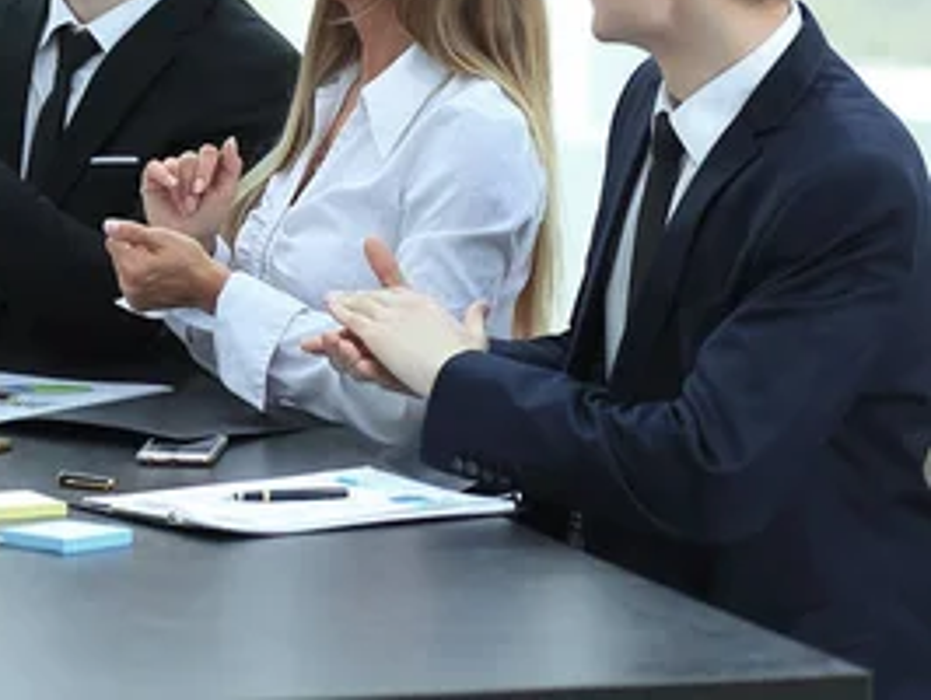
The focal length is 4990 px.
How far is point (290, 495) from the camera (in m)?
4.37
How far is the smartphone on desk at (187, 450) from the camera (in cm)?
472.8
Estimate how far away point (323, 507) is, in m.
4.27
